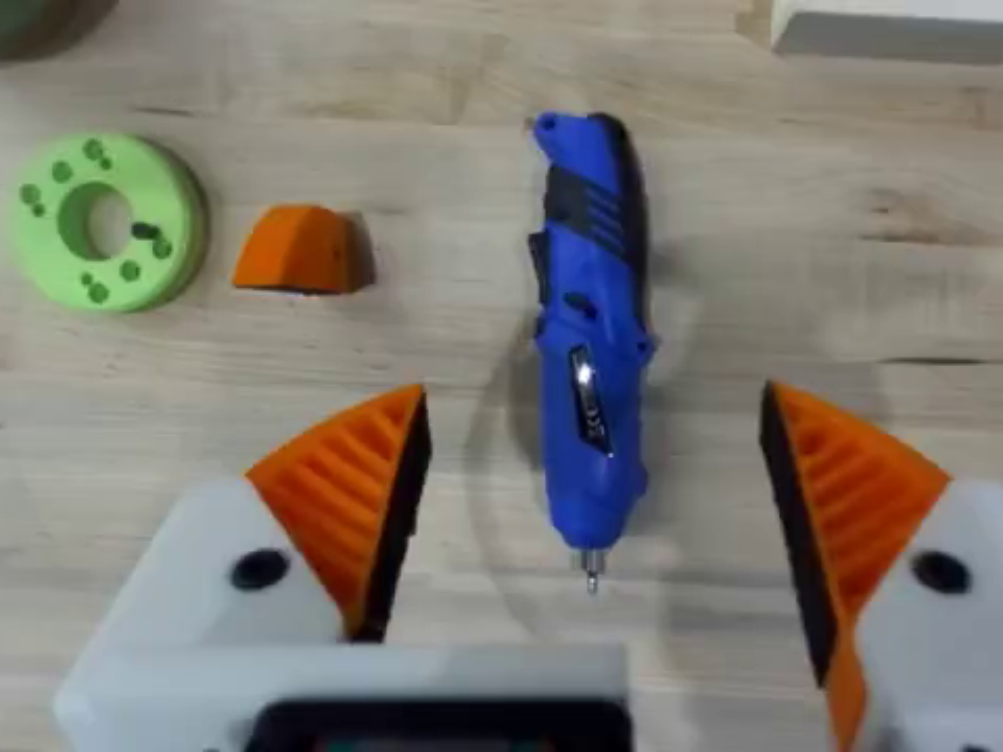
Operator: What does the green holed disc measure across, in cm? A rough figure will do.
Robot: 9 cm
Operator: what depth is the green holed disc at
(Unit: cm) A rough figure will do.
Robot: 37 cm
